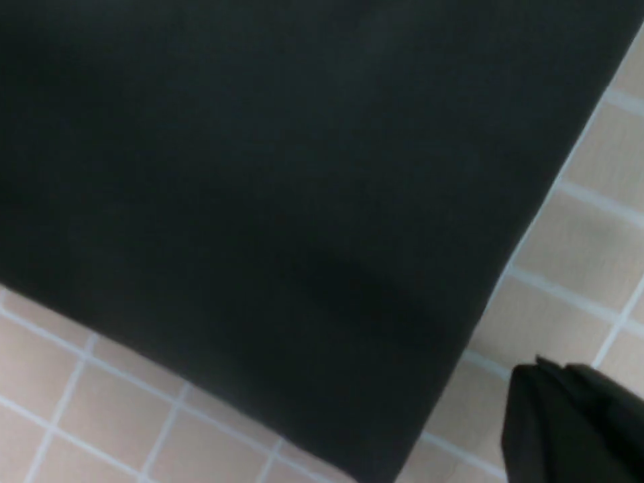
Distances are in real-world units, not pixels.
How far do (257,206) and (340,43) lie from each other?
0.07m

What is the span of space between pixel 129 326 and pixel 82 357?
3.2 cm

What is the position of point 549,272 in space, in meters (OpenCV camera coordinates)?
(0.085, 0.012, 0.228)

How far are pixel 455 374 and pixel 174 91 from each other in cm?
15.5

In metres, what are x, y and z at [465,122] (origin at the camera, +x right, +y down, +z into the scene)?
(0.052, -0.043, 0.221)

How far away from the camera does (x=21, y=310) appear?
10.55 inches

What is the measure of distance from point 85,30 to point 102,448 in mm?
174

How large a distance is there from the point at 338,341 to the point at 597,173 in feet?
0.38

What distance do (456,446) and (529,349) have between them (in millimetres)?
48

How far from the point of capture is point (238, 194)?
238 millimetres

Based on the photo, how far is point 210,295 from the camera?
0.24m

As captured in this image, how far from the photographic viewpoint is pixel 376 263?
0.755 ft

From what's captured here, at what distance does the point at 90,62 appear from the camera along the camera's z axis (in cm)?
24.4

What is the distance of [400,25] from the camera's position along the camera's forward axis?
0.22 meters

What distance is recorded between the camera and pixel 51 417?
268 millimetres

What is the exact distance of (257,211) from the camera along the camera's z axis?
0.777 feet

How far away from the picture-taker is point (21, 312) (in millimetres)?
268

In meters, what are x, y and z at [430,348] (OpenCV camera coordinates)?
(0.041, 0.040, 0.229)
